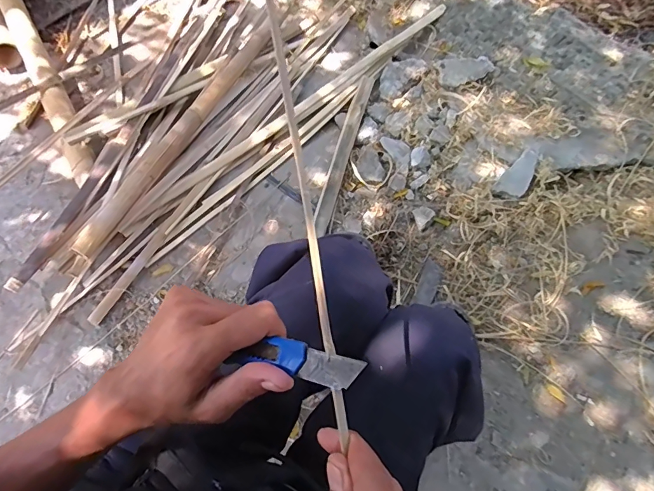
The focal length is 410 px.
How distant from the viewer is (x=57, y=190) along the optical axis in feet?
3.476

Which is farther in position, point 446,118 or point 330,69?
point 330,69

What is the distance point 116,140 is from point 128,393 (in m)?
0.910

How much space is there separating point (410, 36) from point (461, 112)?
29.7 centimetres

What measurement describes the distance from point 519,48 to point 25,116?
1418mm

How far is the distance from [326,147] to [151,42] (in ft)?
2.203

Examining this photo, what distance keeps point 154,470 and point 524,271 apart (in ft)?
3.021

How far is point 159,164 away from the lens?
95.4 centimetres

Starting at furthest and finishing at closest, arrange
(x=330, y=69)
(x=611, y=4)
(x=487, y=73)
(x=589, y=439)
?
(x=611, y=4) > (x=330, y=69) > (x=487, y=73) > (x=589, y=439)

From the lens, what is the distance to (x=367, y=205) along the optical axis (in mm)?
1069

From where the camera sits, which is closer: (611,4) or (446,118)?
(446,118)

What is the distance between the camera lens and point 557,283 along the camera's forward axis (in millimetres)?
1022

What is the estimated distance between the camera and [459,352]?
0.394 meters

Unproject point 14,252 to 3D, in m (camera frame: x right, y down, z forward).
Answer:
(-0.766, 0.016, 0.972)

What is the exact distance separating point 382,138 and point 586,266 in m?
0.594

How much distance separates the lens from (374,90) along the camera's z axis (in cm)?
122.0

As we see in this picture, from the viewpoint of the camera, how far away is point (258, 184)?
1.092 meters

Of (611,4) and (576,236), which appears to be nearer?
(576,236)

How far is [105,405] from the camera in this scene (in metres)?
0.284

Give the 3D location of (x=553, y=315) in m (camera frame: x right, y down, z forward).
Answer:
(0.514, 0.158, 0.972)

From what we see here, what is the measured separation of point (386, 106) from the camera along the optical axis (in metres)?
1.182

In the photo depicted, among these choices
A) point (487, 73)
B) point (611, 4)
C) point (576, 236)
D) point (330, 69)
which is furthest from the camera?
point (611, 4)

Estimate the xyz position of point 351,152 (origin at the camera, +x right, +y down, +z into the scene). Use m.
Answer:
(0.065, -0.250, 1.116)
